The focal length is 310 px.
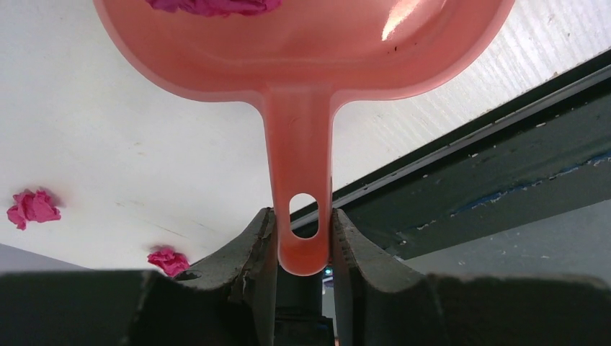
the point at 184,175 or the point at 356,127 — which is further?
the point at 184,175

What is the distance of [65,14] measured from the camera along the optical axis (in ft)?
0.52

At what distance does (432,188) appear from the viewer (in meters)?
0.27

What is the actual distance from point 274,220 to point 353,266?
1.99 inches

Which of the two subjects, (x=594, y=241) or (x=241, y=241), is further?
(x=594, y=241)

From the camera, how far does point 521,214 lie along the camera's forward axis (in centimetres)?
29.1

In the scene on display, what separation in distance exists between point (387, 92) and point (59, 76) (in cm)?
20.2

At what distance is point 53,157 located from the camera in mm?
250

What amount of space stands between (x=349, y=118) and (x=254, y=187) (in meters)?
0.11

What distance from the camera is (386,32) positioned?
0.14 m

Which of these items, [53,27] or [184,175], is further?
[184,175]

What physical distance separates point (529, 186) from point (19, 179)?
445mm

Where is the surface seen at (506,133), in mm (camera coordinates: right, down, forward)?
(137, -32, 224)

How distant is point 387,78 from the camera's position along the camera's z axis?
119 millimetres

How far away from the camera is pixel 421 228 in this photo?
1.043 ft

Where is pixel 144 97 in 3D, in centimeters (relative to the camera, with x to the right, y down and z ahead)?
(-11.1, -5.2, 19.9)

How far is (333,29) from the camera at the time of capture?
5.48 inches
